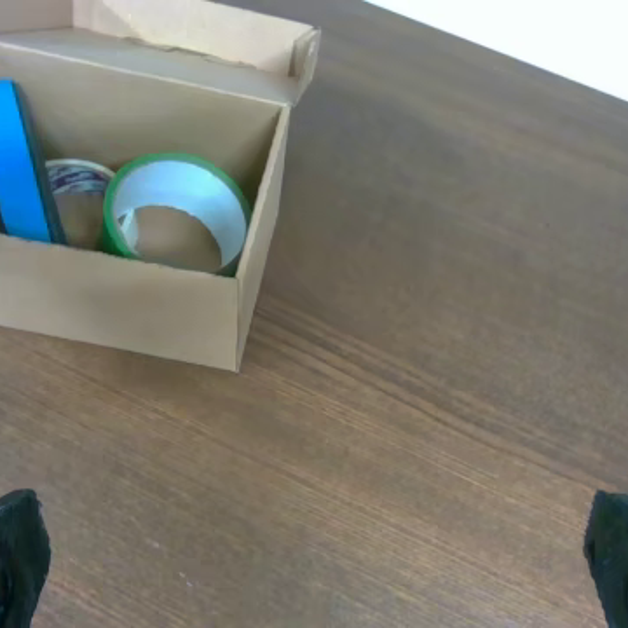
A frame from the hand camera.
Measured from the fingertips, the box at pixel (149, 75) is 0.317 metres away.
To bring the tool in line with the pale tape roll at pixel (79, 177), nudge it left.
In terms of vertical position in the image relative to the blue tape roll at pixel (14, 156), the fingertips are further down.
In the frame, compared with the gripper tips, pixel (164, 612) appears lower.
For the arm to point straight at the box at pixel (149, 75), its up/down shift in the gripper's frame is 0.060 metres up.
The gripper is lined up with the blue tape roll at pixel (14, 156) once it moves 0.175 metres left and 0.019 metres up.
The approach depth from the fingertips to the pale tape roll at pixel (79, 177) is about 0.324 metres.
